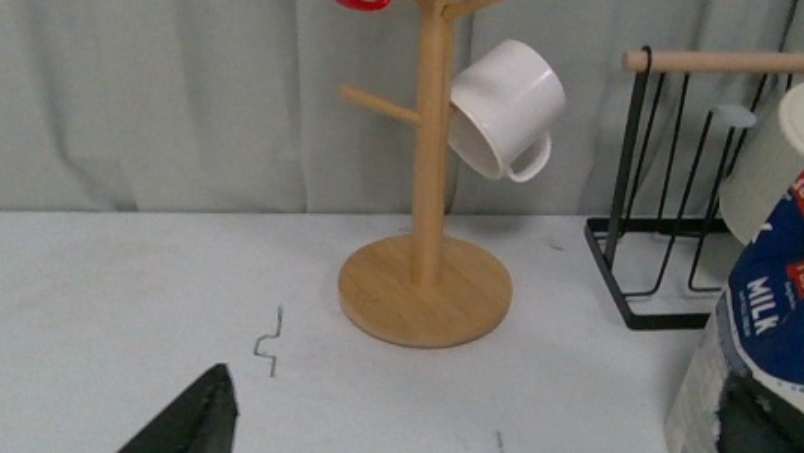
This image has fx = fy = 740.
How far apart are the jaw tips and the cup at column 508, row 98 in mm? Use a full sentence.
The gap between the jaw tips and the cup at column 508, row 98 is about 386 mm.
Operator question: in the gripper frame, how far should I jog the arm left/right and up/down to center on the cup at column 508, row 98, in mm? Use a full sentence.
To center the cup at column 508, row 98 on the tool axis, the gripper moves 64 mm right and 98 mm down.
